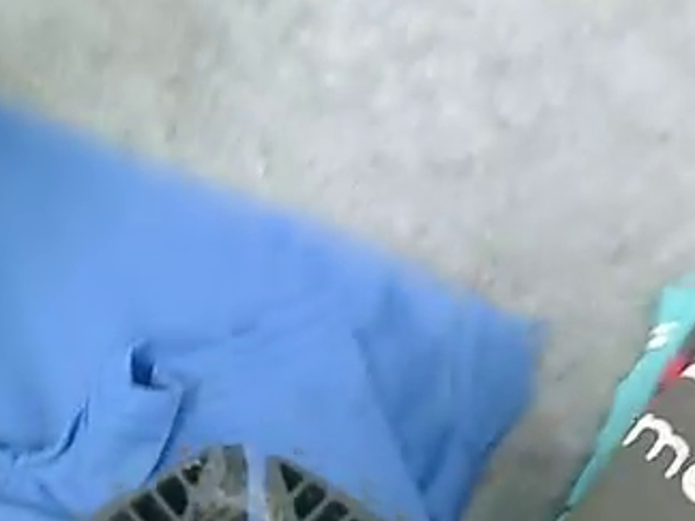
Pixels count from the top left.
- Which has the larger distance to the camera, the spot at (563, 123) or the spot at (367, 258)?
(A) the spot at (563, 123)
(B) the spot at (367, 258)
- A
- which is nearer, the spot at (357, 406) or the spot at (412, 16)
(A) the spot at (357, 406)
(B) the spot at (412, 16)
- A
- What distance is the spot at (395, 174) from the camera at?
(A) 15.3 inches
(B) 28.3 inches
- A
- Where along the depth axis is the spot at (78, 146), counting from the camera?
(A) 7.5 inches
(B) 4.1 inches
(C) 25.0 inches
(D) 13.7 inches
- D
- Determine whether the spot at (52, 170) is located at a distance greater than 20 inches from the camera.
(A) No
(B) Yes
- A
